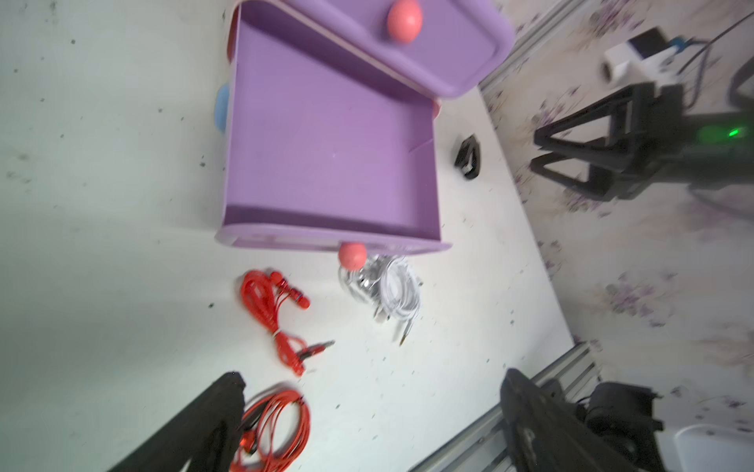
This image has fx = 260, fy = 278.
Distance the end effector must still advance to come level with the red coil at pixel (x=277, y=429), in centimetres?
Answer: 6.7 centimetres
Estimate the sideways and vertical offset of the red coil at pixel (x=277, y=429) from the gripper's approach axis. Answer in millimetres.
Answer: left 80 millimetres, down 151 millimetres
